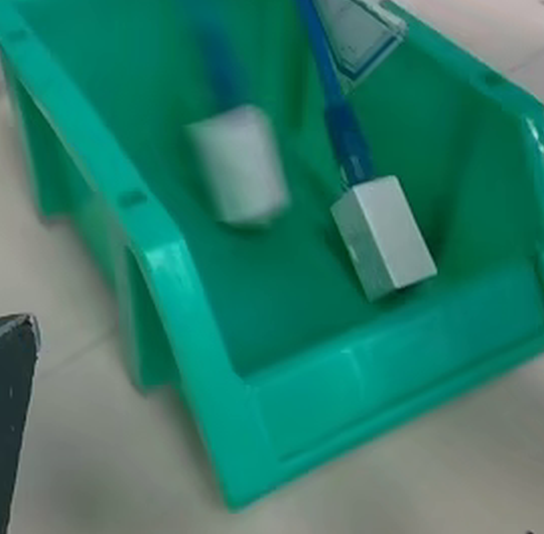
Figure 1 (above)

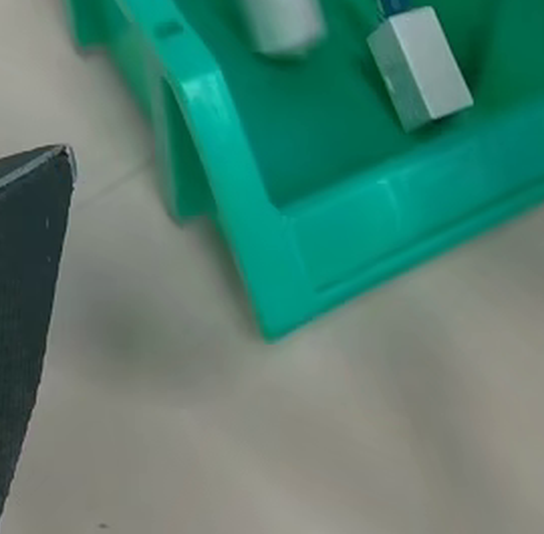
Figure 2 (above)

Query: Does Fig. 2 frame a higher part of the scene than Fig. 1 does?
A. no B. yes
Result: A.
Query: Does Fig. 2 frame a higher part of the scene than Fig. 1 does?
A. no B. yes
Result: A.
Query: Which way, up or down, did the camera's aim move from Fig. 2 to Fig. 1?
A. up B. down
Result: A.
